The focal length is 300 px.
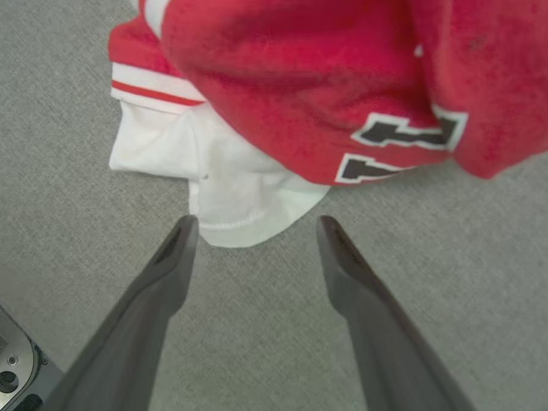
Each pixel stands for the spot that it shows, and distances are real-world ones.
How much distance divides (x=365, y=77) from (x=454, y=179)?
0.113 metres

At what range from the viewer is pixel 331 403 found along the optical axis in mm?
154

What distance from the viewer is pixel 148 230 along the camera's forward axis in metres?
0.146

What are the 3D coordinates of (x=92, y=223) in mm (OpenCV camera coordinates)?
(-92, 9, 144)

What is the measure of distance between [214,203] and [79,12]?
121 millimetres

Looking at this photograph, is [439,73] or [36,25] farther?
[36,25]

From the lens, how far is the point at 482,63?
0.070m

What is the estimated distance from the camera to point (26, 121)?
0.139 metres

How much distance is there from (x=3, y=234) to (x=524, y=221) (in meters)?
0.279

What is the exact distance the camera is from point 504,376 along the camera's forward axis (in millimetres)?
163

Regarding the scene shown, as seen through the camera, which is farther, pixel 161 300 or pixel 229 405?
pixel 229 405

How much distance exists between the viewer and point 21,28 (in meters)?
0.137

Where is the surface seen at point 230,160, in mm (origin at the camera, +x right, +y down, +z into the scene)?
(-17, -18, 117)

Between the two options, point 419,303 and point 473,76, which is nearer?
point 473,76

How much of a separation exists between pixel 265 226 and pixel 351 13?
92 mm

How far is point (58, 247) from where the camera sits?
144 millimetres

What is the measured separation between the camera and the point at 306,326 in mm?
153

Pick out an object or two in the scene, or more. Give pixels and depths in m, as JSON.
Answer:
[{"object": "white sleeve hem", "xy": [236, 198], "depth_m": 0.125}, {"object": "lettering", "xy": [400, 134], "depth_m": 0.089}]
